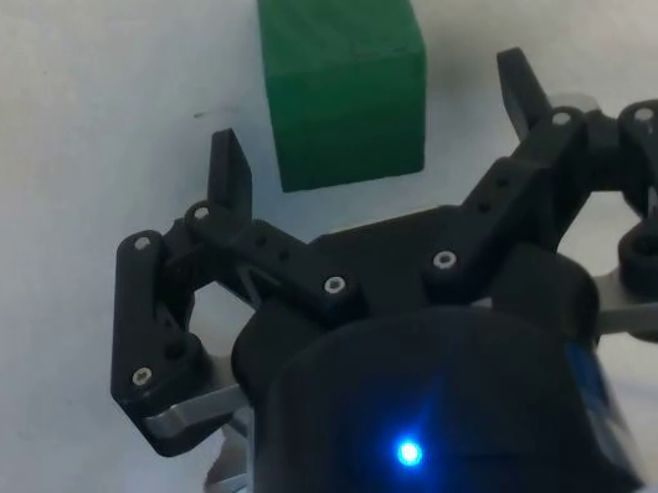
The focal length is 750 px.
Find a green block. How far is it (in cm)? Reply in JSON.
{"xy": [343, 77], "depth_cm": 22.3}
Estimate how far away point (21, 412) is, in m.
0.43
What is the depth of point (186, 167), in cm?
30.8
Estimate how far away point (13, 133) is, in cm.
29.1
